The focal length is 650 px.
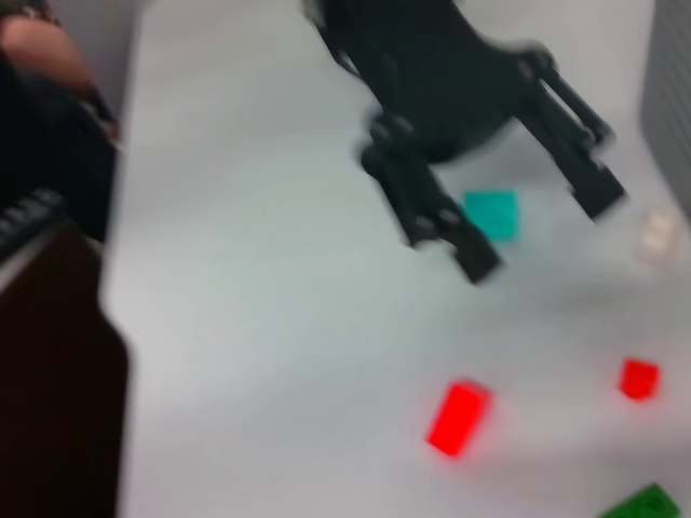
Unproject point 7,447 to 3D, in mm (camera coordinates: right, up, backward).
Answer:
(-415, -223, -792)

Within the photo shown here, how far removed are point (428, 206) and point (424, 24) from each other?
7.4 centimetres

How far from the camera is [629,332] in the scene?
0.331 m

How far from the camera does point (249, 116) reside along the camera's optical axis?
0.505 m

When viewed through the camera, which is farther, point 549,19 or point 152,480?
point 549,19

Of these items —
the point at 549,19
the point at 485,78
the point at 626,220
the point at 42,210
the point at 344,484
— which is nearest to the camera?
the point at 485,78

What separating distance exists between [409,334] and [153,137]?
281mm

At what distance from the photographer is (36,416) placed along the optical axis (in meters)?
0.822

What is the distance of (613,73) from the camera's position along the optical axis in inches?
17.77

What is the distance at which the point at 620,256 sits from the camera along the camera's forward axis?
0.360m

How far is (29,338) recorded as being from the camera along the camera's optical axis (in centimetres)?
78.6

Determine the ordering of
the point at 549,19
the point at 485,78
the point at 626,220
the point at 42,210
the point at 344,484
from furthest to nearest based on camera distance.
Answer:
the point at 42,210 → the point at 549,19 → the point at 626,220 → the point at 344,484 → the point at 485,78

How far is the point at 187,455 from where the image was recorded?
13.31 inches

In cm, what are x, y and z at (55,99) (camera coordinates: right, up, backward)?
(-44.3, 24.2, -98.6)

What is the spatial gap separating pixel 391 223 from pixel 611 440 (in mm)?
177

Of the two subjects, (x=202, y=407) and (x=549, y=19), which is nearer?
(x=202, y=407)

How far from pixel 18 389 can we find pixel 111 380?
151mm

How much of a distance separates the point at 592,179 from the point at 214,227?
9.90 inches

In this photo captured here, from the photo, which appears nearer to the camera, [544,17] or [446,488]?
[446,488]

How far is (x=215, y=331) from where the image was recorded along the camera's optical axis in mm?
384

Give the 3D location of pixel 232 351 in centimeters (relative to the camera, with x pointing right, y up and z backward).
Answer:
(-6.8, -5.1, -37.3)

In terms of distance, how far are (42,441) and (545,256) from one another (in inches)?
28.43

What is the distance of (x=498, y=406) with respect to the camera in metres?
0.321
